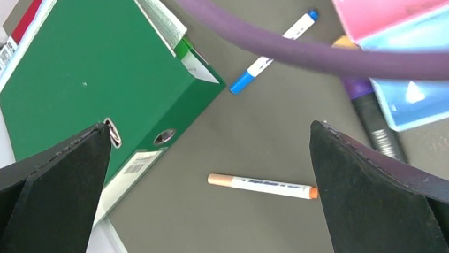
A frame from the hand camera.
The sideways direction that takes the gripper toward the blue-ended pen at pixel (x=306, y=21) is right.
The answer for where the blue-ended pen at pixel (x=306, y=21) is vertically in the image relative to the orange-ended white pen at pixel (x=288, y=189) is up.
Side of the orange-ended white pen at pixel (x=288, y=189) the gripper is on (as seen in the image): left
